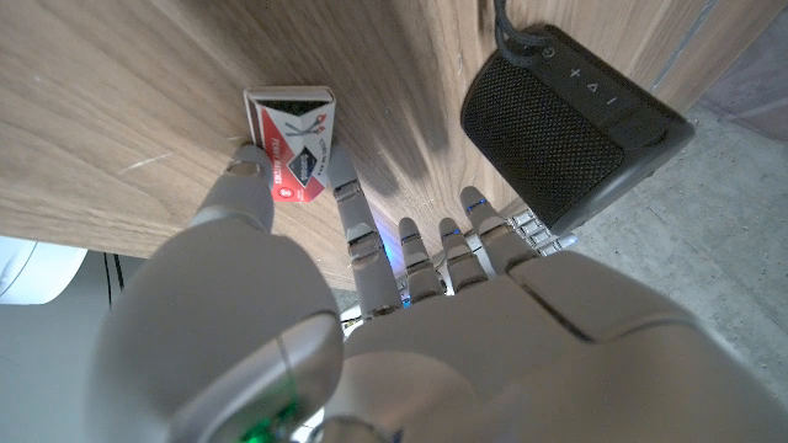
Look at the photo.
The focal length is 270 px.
What is the 3D position of the speaker relative to the camera, given as x, y, z in metres with axes x forward, y right, z up?
[0.137, 0.094, 0.043]

